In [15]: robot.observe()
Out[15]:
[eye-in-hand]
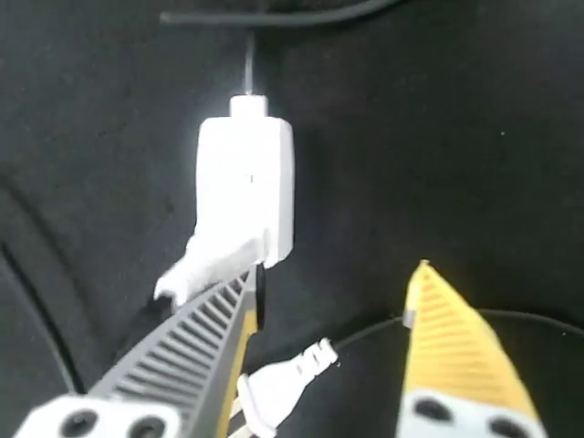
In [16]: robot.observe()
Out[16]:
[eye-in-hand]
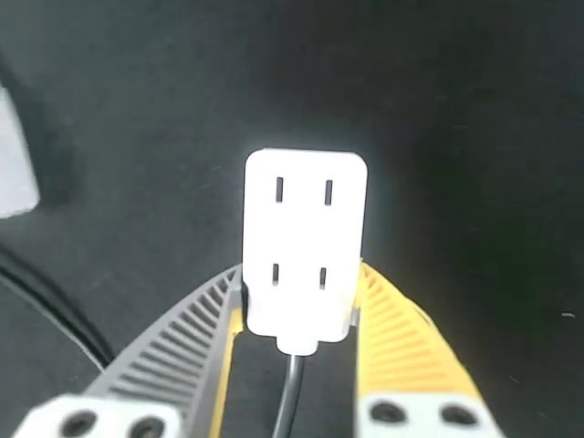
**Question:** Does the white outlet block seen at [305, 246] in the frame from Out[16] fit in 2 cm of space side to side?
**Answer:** no

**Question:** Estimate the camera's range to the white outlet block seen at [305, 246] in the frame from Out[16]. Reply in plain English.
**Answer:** The depth is 11.9 cm.

